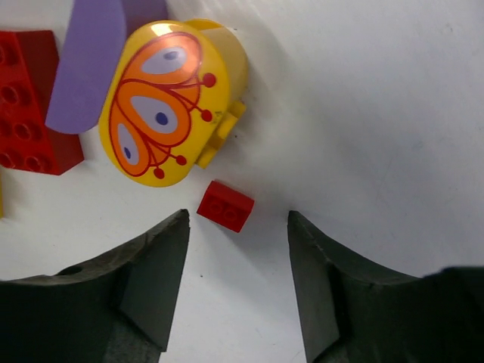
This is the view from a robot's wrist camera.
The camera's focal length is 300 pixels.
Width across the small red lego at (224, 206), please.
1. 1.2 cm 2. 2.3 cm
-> 2
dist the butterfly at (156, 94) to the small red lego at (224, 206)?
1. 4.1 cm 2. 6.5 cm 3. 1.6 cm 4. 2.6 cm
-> 2
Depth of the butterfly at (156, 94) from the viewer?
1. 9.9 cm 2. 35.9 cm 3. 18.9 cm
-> 1
